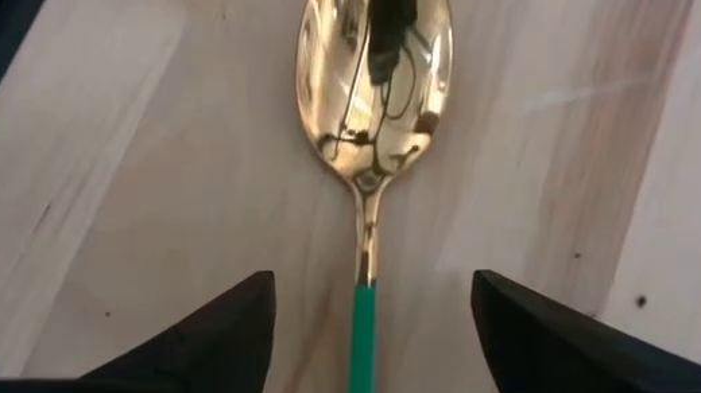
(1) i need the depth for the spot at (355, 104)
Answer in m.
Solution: About 0.110 meters.
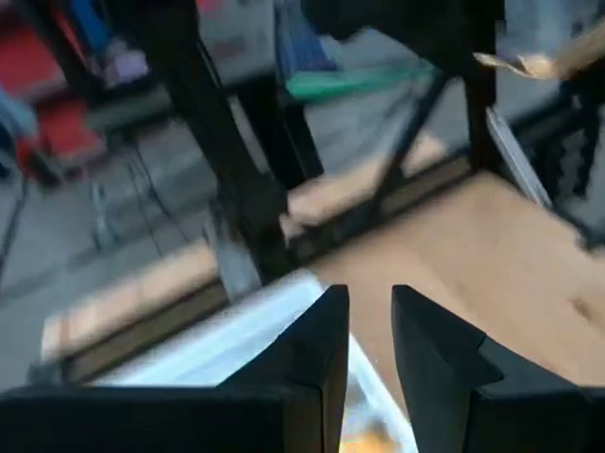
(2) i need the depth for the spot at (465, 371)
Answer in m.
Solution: About 0.060 meters.
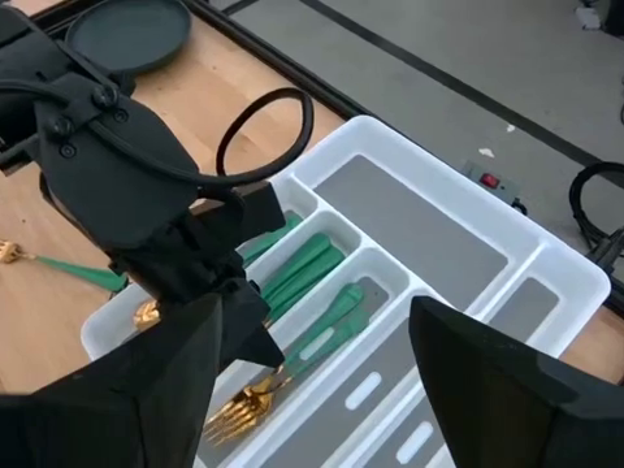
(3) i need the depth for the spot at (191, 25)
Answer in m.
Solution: About 0.636 meters.
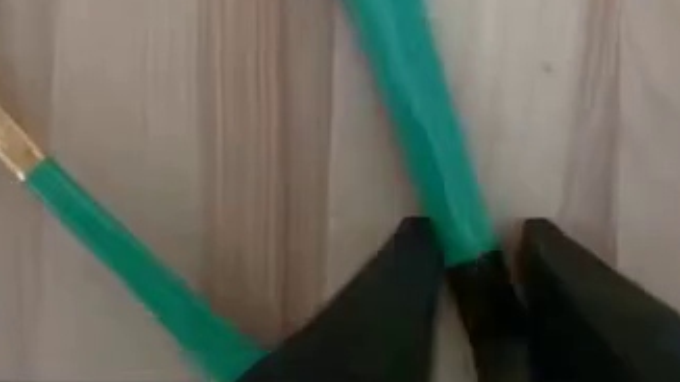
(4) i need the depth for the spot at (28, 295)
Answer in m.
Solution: About 0.081 meters.
